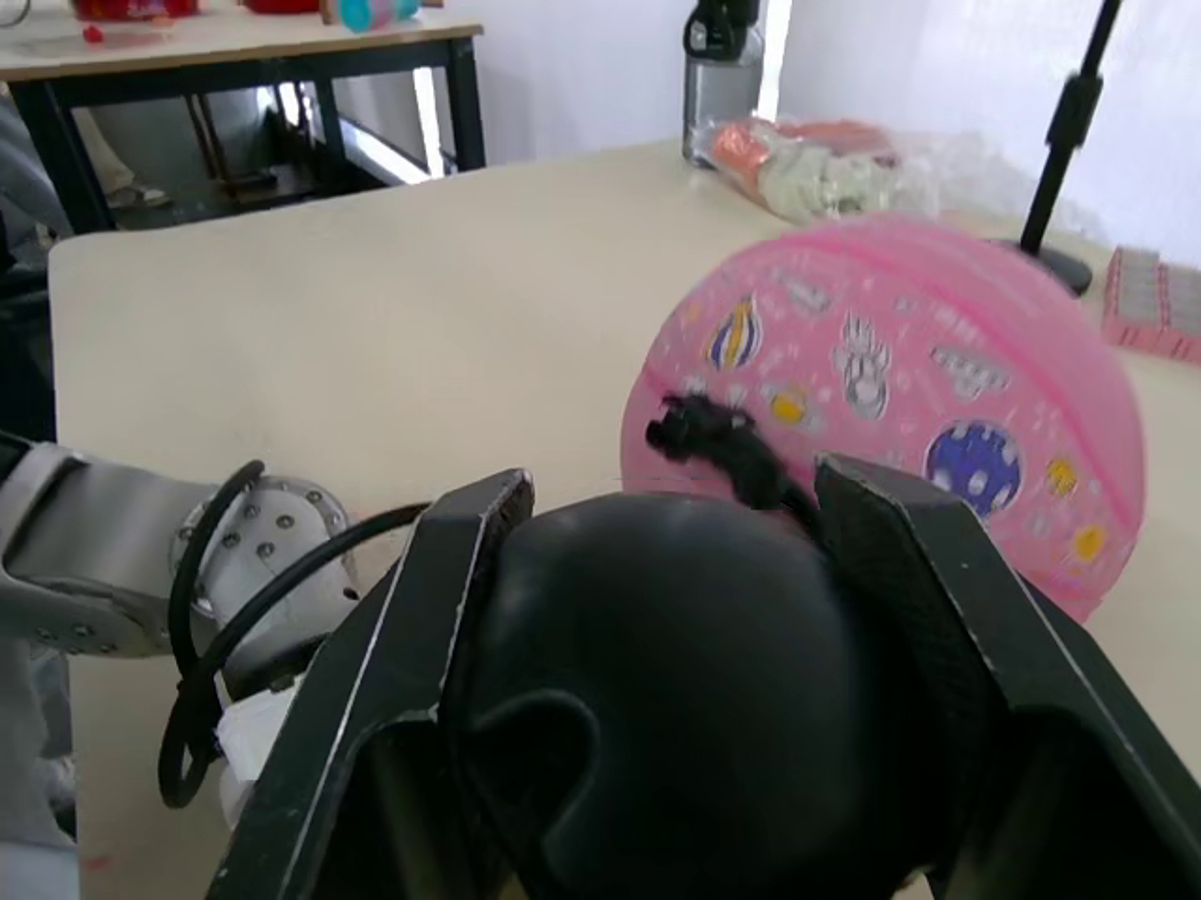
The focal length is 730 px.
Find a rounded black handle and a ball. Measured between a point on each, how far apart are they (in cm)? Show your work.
Rounded black handle: pixel (659, 692), depth ≈ 6.2 cm
Ball: pixel (899, 375), depth ≈ 19.9 cm
Difference across the image ≈ 8.6 cm
Depth difference = 19.9 − 6.2 = 13.7 cm
Distance = √(difference across the image² + depth difference²) = √(8.6² + 13.7²) = 16.2 cm
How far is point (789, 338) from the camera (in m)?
0.215
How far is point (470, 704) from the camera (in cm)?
6.3
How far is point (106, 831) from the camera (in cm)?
25.3
